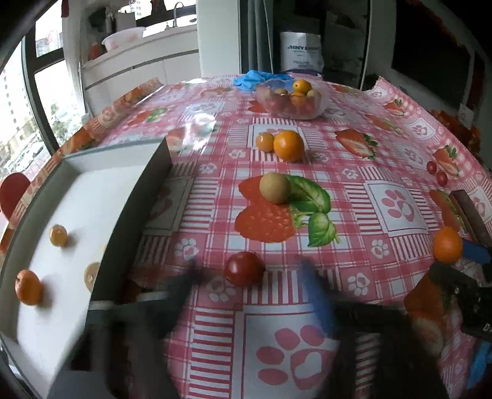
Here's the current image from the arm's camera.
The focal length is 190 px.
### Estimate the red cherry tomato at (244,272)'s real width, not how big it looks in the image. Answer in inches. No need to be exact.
Maybe 1 inch.

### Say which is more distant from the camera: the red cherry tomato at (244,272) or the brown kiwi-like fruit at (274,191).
It would be the brown kiwi-like fruit.

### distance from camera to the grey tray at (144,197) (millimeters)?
I'd say 144 millimeters.

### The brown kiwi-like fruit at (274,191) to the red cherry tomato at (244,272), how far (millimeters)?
73 millimeters or so.

